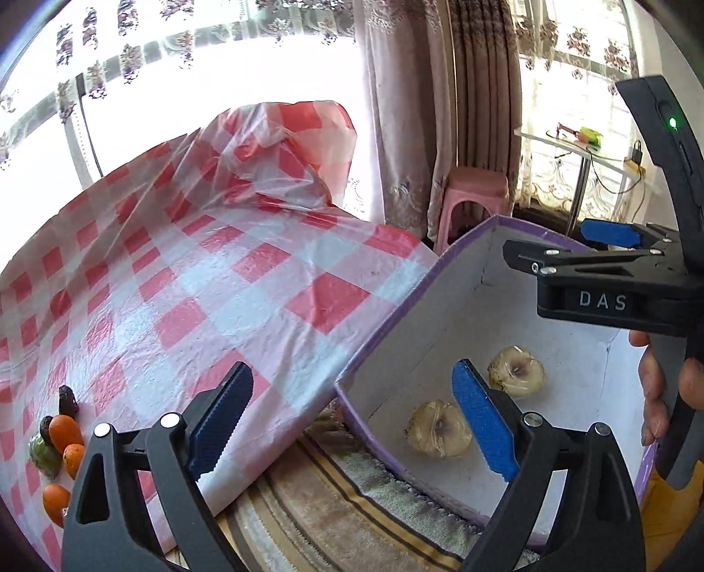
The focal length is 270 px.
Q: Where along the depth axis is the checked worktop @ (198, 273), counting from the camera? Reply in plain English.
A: The checked worktop @ (198, 273) sits about 30 cm away.
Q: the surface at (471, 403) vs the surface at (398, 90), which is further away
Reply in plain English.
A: The more distant is the surface at (398, 90).
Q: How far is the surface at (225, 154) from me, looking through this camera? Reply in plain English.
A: About 37 cm.
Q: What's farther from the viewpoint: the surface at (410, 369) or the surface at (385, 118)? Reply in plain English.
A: The surface at (385, 118), it's more distant.
